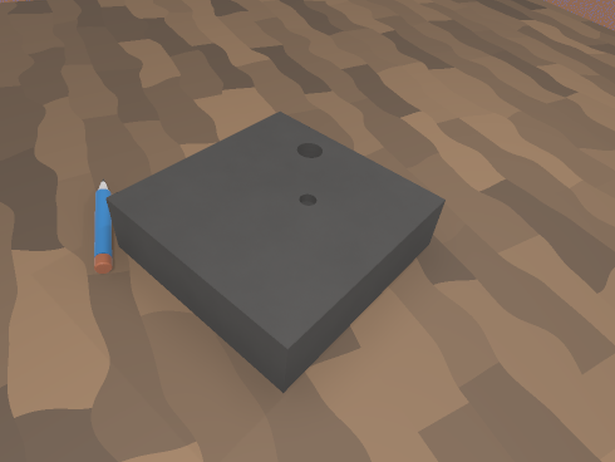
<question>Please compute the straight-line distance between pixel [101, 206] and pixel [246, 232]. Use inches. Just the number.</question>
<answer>6</answer>
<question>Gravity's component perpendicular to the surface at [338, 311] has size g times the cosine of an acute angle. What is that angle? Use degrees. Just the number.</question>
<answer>89</answer>
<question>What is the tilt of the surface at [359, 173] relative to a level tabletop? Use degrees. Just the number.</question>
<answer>0</answer>
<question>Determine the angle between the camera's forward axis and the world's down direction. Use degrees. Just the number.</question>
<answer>46</answer>
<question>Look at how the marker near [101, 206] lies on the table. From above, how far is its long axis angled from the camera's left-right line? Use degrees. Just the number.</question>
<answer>73</answer>
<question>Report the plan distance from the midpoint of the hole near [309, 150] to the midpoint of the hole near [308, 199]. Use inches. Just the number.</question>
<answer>3</answer>
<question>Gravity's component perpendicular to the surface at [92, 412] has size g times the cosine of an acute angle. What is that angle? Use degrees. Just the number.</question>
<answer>0</answer>
